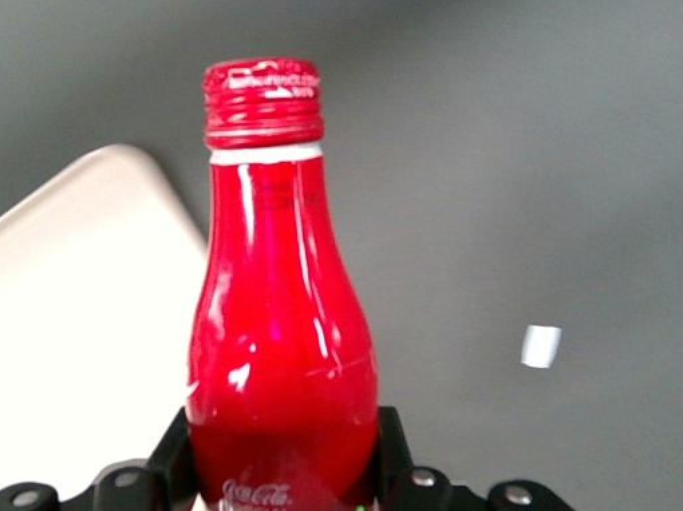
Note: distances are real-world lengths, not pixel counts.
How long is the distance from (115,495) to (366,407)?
0.193ft

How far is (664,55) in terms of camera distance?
342 millimetres

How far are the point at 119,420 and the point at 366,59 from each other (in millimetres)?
329

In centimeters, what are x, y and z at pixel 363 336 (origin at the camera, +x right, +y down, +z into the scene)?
(0.5, 2.0, 12.9)

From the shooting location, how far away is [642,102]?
34.6 centimetres

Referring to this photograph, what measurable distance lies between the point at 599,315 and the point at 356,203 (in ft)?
0.601

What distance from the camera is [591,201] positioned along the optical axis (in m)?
0.354

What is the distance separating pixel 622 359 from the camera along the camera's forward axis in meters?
0.364

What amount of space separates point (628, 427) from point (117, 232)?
394 mm

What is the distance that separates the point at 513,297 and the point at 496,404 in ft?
0.257

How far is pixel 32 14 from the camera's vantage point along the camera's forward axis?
363 millimetres

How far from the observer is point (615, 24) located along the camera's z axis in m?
0.341

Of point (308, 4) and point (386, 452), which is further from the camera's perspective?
point (308, 4)

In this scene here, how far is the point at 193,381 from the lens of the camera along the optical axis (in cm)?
12.5

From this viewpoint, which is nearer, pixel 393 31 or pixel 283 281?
pixel 283 281

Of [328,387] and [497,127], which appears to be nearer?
[328,387]

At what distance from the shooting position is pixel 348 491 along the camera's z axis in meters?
0.127

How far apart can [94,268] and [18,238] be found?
0.217 feet

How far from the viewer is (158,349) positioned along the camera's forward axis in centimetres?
38.6

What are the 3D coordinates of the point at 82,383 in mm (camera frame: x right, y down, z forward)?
(-204, 101, 394)

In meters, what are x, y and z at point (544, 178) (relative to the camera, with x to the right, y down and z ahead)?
(0.136, -0.052, 0.354)
